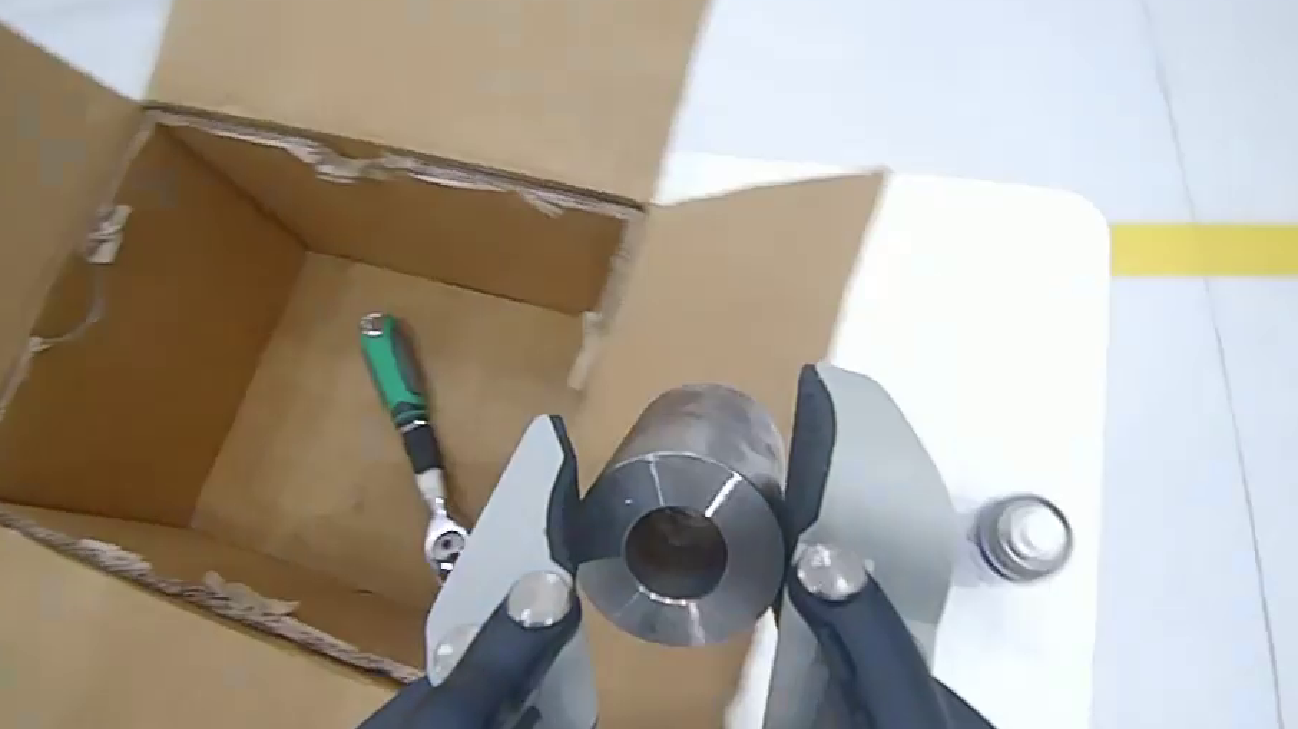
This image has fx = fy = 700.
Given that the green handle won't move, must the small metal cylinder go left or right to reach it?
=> left
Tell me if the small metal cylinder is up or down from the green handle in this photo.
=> down
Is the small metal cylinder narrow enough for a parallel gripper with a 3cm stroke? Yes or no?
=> No
